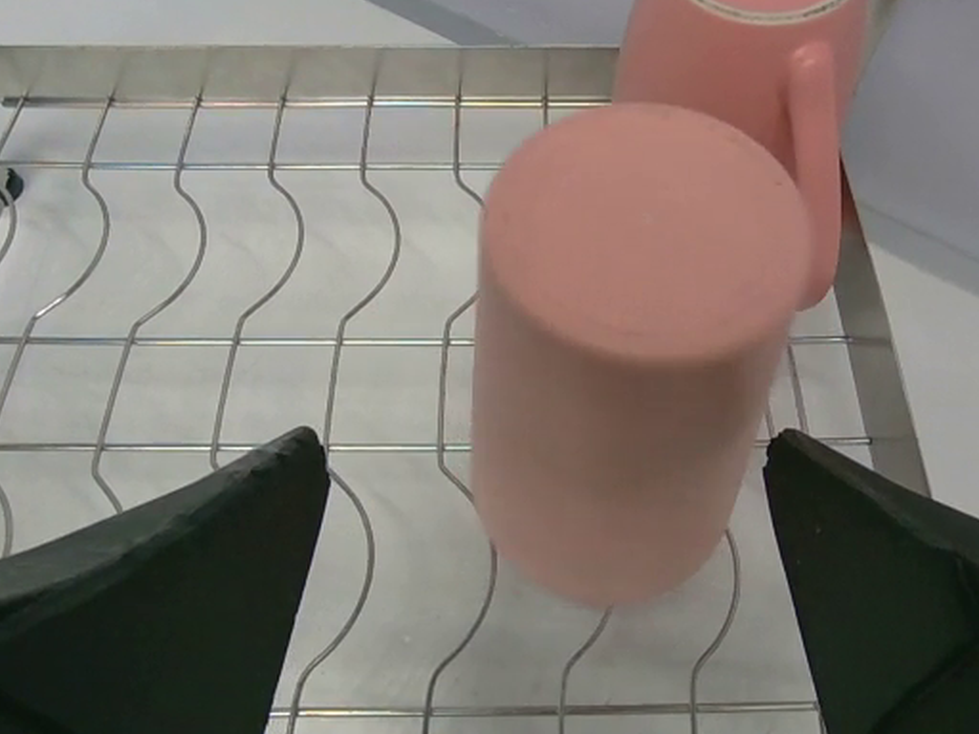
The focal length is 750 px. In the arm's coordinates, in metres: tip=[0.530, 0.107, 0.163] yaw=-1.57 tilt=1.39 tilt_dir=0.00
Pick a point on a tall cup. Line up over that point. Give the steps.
Tall cup: pixel (748, 16)
Spot straight below the gripper: (546, 439)
Offset right in the picture ≈ 0.051 m
Offset up in the picture ≈ 0.111 m
Picture right, in the arm's axes = (cos(yaw), sin(yaw)) = (cos(-1.57), sin(-1.57)) = (0.001, -1.000)
Picture up, in the arm's axes = (-sin(yaw), cos(yaw)) = (1.000, 0.001)
Move = offset right * picture right + offset up * picture up = 0.051 * (0.001, -1.000) + 0.111 * (1.000, 0.001) = (0.111, -0.051) m
Target = tip + move = (0.530, 0.107) + (0.111, -0.051) = (0.641, 0.056) m
Length of the move = sqrt(0.111^2 + (-0.051)^2) = 0.122 m
Lined up already (within 0.02 m)? 0.122 >= 0.02, so no
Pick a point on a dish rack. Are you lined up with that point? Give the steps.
Dish rack: pixel (230, 260)
Spot straight below the gripper: (546, 439)
Offset right in the picture ≈ -0.145 m
Offset up in the picture ≈ 0.141 m
Picture right, in the arm's axes = (cos(yaw), sin(yaw)) = (cos(-1.57), sin(-1.57)) = (0.001, -1.000)
Picture up, in the arm's axes = (-sin(yaw), cos(yaw)) = (1.000, 0.001)
Move = offset right * picture right + offset up * picture up = -0.145 * (0.001, -1.000) + 0.141 * (1.000, 0.001) = (0.141, 0.145) m
Target = tip + move = (0.530, 0.107) + (0.141, 0.145) = (0.671, 0.252) m
Length of the move = sqrt(0.141^2 + 0.145^2) = 0.202 m
Lined up (within 0.02 m)? 0.202 >= 0.02, so no
